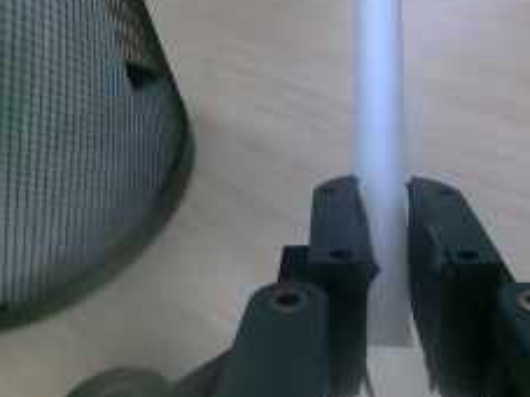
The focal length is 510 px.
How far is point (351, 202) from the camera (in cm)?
9.5
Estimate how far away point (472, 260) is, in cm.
7.5
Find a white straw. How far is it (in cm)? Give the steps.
Position in the image: (381, 169)
Opposite edges: (357, 127), (401, 126)
Apparent span = √((401 − 357)² + (127 − 126)²) = 44 px
True span ≈ 1.0 cm
Distance from the camera = focal length × true span ÷ apparent span = 510 × 1.0 ÷ 44 = 11.6 cm
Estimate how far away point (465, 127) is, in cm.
28.3
